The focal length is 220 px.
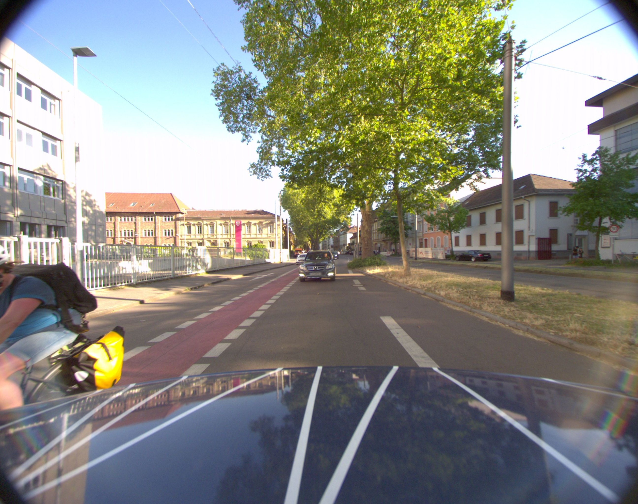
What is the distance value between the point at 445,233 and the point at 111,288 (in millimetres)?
47298

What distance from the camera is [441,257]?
3548 centimetres

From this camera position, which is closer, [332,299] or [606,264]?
[332,299]

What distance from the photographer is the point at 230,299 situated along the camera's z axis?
8303mm

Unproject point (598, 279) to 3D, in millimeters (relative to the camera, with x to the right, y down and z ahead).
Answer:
(13349, 1204, 10743)

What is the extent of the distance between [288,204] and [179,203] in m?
28.0

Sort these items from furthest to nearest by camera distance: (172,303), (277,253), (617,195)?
1. (277,253)
2. (617,195)
3. (172,303)

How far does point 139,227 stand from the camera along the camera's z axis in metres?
53.3

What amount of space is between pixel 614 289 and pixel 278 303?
42.8 ft

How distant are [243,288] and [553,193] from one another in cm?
3495

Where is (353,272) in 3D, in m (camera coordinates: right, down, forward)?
(2.48, 1.32, 16.94)

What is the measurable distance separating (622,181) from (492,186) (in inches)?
1133

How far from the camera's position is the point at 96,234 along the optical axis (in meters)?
29.8

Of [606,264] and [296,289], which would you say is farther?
[606,264]

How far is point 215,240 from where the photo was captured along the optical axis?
54892mm

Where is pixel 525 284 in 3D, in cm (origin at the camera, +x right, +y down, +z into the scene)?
(948, 139, 1035)

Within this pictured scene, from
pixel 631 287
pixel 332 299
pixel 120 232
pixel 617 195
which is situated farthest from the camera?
pixel 120 232

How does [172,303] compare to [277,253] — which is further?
[277,253]

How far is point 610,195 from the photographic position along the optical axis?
17043 mm

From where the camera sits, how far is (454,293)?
6988mm

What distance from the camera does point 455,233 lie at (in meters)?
40.4

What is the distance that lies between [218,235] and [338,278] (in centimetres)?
4963

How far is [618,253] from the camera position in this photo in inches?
777
